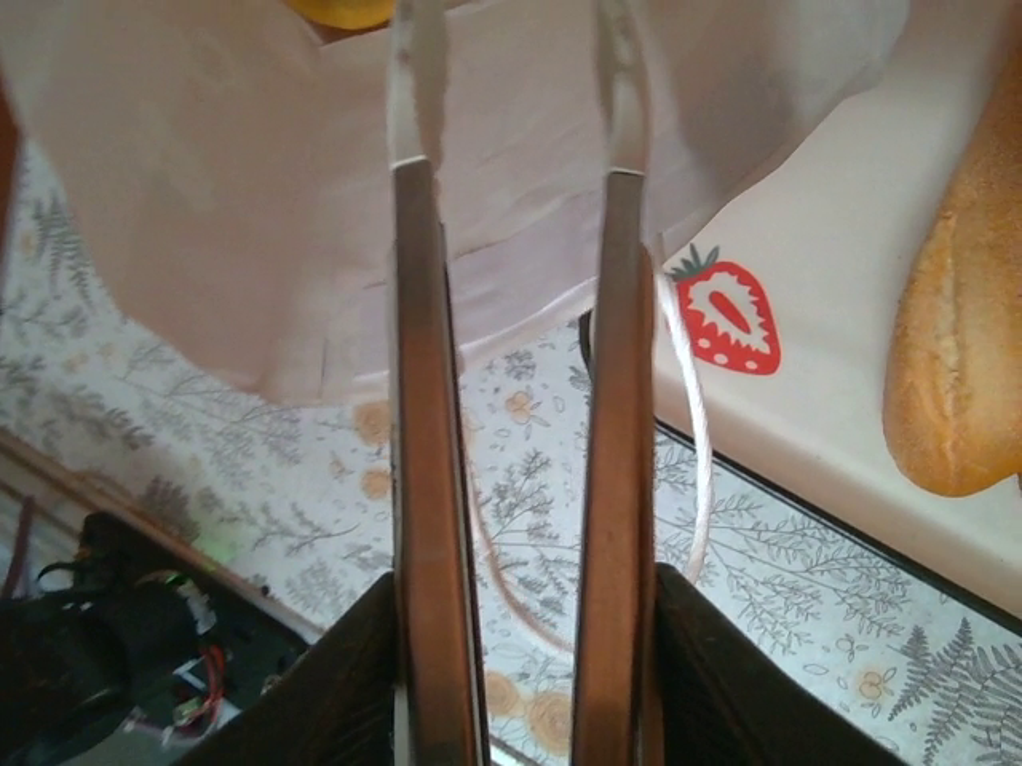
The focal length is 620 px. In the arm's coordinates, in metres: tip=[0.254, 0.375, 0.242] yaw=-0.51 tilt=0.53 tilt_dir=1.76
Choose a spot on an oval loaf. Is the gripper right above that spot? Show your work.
Oval loaf: pixel (958, 319)
Spot straight below the gripper: (526, 596)
Error right in the image ≈ 0.102 m
Error up in the image ≈ 0.045 m
Image right, in the arm's axes = (cos(yaw), sin(yaw)) = (cos(-0.51), sin(-0.51)) = (0.873, -0.488)
Image up, in the arm's axes = (-sin(yaw), cos(yaw)) = (0.488, 0.873)
Move = error right × image right + error up × image up = 0.102 × (0.873, -0.488) + 0.045 × (0.488, 0.873) = (0.111, -0.010) m
New position = tip + move = (0.254, 0.375) + (0.111, -0.010) = (0.365, 0.365) m
Length of the move = √(0.111² + (-0.010)²) = 0.111 m
Lined up (within 0.02 m)? 0.111 ≥ 0.02, so no
